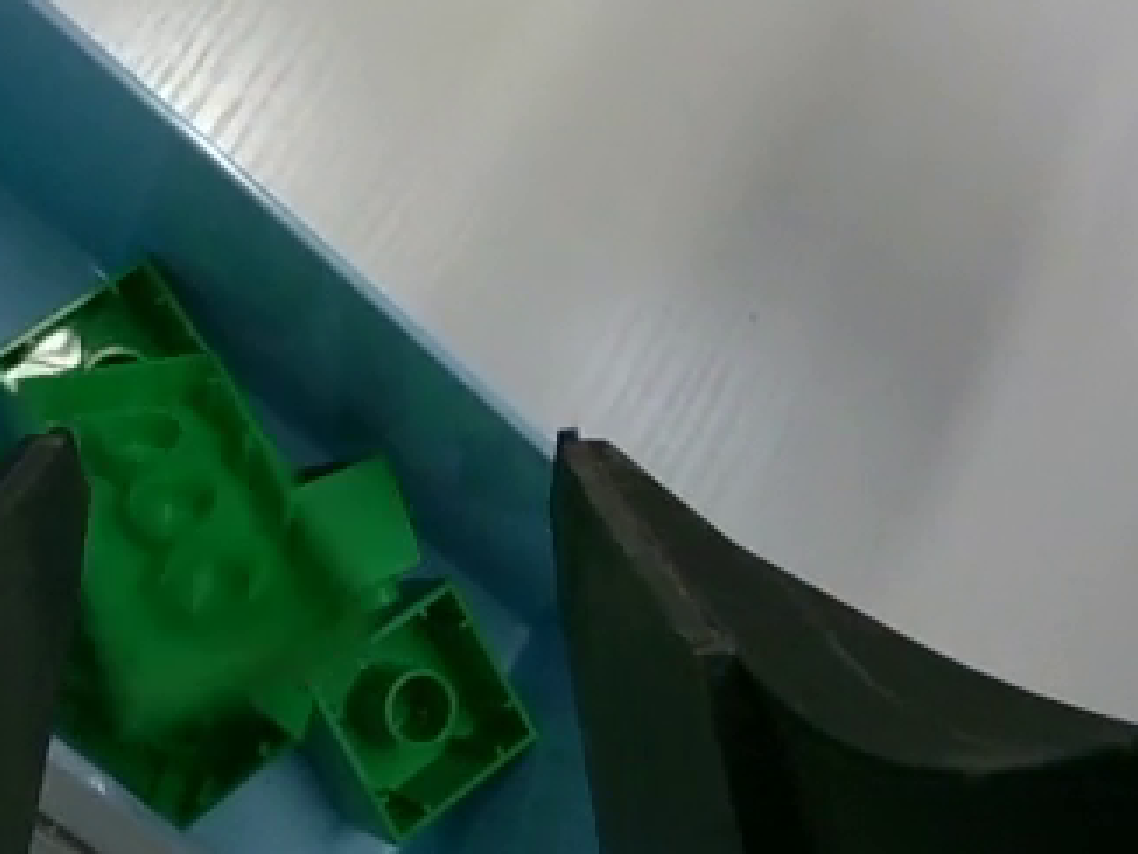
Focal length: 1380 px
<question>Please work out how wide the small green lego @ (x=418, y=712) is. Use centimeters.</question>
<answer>Looks like 3.5 centimeters.</answer>
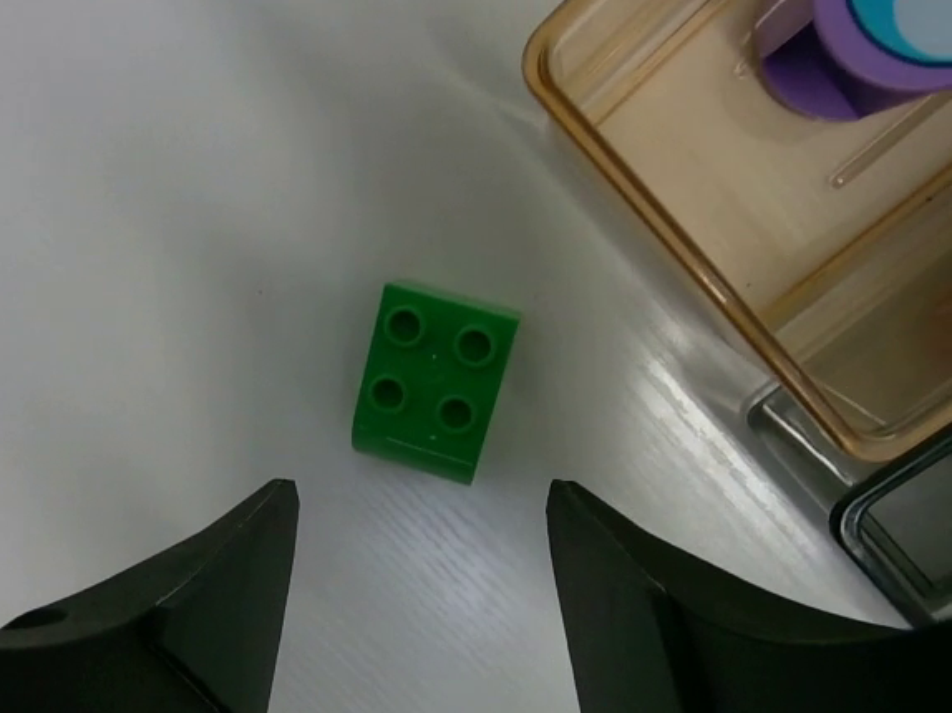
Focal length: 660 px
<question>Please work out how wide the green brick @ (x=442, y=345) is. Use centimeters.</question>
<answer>Looks like 3.1 centimeters.</answer>
